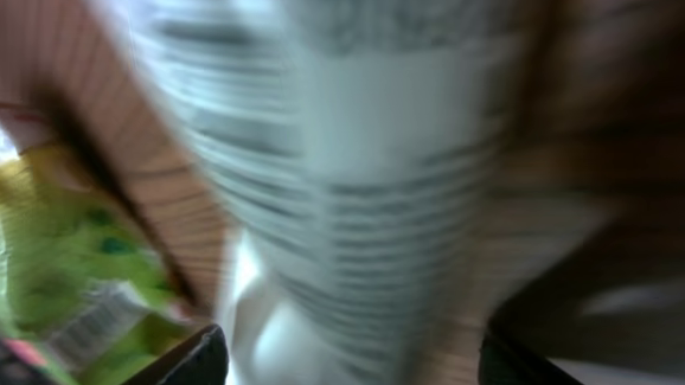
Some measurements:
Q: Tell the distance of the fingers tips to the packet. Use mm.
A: 131
